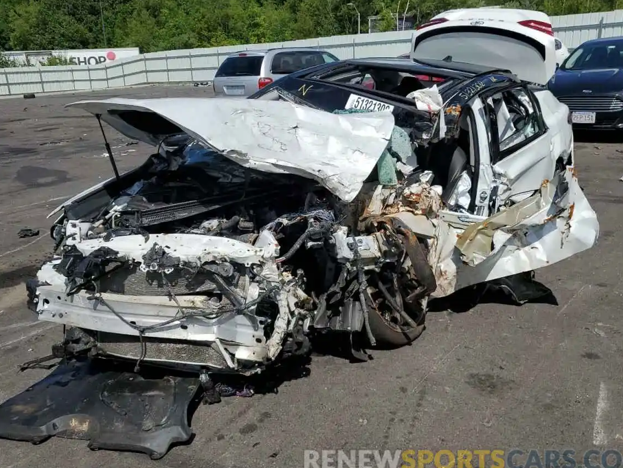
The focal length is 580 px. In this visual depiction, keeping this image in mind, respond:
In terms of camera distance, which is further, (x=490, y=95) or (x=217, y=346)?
(x=490, y=95)

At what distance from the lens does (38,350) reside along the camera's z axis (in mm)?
4140

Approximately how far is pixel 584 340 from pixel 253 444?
96.3 inches

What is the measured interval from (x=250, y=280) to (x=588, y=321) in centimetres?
273

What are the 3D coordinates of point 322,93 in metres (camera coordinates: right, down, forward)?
(0.09, -1.18, 4.88)

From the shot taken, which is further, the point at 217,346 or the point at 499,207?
the point at 499,207

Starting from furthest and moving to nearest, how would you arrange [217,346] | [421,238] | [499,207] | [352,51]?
[352,51] → [499,207] → [421,238] → [217,346]

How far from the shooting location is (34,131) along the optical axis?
16.3 meters

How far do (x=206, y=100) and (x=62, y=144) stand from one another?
11101mm

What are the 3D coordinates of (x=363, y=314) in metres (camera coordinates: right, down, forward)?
(0.32, 0.49, 3.52)

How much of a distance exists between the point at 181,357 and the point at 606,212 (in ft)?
18.7

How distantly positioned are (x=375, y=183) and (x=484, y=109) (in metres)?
1.43

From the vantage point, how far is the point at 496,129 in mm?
4800

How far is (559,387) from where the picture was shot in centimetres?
350

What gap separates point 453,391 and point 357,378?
0.58 metres

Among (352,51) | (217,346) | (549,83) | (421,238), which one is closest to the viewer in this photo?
(217,346)

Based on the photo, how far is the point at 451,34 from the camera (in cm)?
763

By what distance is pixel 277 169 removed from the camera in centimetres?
329

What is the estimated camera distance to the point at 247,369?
314 cm

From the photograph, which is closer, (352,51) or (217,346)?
(217,346)

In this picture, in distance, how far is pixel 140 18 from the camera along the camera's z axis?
223ft

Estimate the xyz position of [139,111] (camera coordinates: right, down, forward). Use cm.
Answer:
(-110, -78, 370)

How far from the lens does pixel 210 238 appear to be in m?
3.11
